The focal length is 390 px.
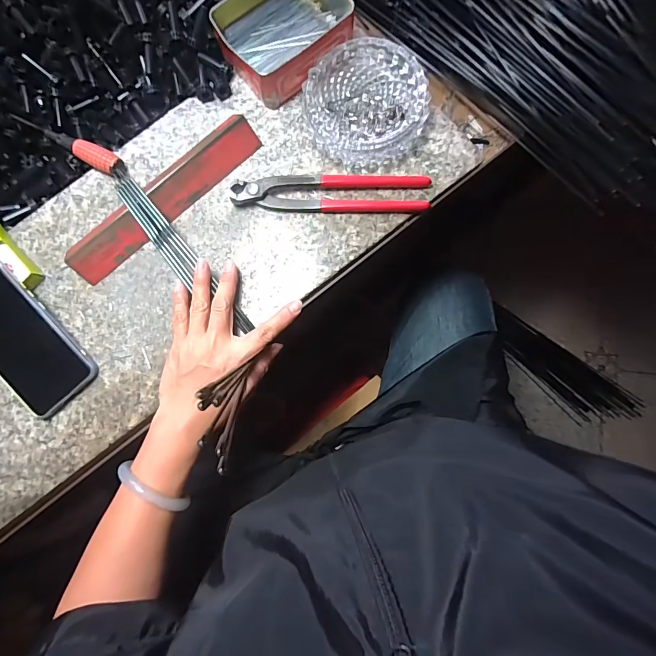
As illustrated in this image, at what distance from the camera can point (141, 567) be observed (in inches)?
12.36

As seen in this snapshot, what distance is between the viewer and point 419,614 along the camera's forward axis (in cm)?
21.5

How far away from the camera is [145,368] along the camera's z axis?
38.5cm

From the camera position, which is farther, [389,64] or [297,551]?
[389,64]

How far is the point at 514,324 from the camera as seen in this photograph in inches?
45.18

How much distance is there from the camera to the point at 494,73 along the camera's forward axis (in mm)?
404

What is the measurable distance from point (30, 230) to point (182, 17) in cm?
27.8

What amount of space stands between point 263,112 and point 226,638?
46.0 cm

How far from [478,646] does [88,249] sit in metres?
0.43

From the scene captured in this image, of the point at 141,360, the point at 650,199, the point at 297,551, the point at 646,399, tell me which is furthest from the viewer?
the point at 646,399

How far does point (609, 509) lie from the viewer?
23.0cm

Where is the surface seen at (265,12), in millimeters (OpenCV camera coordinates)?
(-68, -343, 413)

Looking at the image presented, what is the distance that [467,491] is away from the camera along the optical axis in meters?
0.28

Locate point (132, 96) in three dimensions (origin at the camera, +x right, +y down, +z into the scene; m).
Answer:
(-0.216, -0.256, 0.412)

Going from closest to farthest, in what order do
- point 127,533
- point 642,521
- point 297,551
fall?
point 642,521, point 297,551, point 127,533

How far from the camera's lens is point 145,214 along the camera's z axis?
375mm

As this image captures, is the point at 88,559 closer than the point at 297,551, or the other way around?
the point at 297,551

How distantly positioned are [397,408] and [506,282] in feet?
2.69

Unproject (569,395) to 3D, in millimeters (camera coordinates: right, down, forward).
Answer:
(671, 186, 1151)

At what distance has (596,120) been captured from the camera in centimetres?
37.9

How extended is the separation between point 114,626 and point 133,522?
0.07 metres

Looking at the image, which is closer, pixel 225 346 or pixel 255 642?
pixel 255 642

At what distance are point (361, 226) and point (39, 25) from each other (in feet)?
1.29
